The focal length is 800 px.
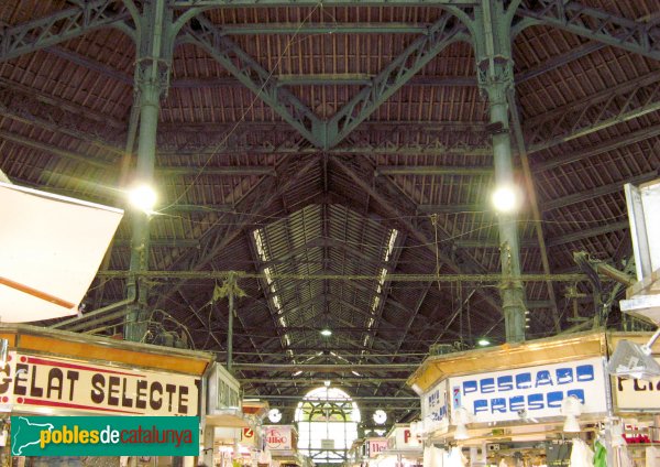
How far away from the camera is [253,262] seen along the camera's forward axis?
26.0m

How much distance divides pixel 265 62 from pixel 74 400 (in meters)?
12.3

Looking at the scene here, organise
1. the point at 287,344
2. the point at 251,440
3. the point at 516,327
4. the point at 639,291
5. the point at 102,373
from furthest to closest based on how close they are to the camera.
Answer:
the point at 287,344, the point at 251,440, the point at 516,327, the point at 102,373, the point at 639,291

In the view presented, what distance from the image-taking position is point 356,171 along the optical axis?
2152cm

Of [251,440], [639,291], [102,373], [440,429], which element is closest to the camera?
[639,291]

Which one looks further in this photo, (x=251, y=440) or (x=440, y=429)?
(x=251, y=440)

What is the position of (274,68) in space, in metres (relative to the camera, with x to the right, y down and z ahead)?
(-1.25, -3.70, 17.92)

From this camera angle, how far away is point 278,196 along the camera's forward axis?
74.8ft

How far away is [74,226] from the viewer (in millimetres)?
3779

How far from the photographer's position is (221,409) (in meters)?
8.98

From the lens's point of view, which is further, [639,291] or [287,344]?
[287,344]

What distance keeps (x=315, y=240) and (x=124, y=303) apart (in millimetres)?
15750

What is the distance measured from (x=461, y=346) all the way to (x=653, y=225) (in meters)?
8.33

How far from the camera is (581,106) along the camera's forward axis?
1869cm

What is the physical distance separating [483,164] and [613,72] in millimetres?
4397

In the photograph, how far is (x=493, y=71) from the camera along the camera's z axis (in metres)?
14.0

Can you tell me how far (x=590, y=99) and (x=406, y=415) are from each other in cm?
3200

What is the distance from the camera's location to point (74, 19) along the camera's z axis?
15.2 meters

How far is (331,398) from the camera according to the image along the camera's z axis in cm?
4884

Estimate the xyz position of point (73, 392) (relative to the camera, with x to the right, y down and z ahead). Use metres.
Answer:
(-2.42, 1.50, 7.52)

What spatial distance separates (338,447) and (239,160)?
32.1 metres

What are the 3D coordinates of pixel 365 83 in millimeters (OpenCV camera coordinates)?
(835, -3506, 18609)

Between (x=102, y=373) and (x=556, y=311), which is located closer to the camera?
(x=102, y=373)
